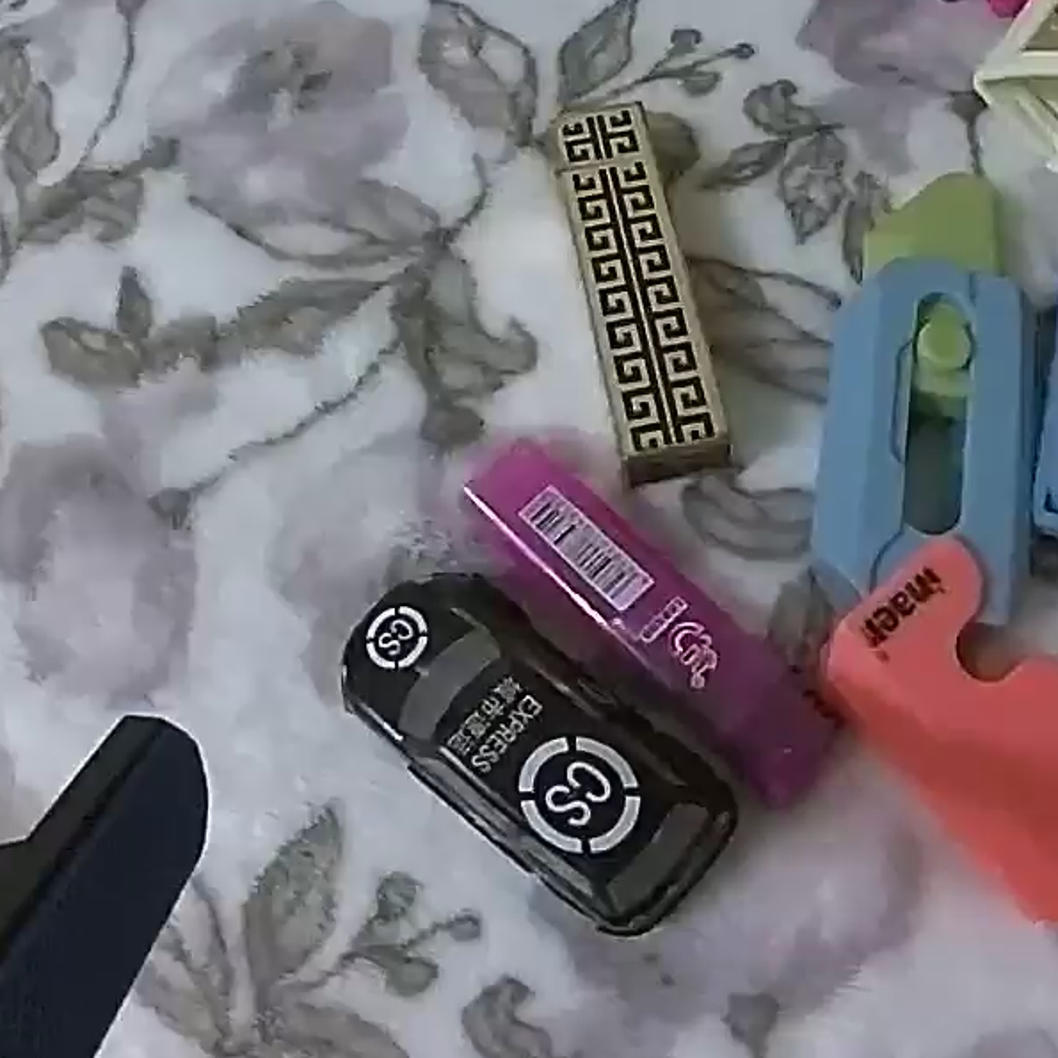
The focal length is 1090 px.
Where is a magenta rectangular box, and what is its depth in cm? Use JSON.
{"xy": [559, 537], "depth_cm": 19.2}
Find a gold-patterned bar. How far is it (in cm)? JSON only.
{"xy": [648, 320], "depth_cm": 20.4}
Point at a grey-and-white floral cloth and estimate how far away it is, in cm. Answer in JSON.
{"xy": [16, 240], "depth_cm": 23.4}
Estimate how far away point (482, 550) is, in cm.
20.2
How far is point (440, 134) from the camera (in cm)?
24.0
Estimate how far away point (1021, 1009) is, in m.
0.165
